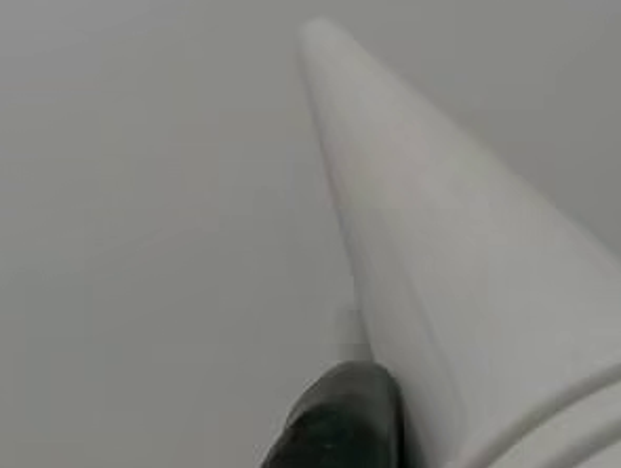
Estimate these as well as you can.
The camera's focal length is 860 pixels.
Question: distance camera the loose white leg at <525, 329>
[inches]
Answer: about 2.7 inches

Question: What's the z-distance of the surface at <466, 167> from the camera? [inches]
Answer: about 3.7 inches

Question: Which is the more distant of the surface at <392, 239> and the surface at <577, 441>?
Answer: the surface at <392, 239>

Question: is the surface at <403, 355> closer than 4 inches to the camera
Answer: yep

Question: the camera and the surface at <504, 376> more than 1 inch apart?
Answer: yep

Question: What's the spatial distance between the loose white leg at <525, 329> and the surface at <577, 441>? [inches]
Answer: about 0.6 inches

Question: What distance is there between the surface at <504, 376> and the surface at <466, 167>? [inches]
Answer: about 1.3 inches

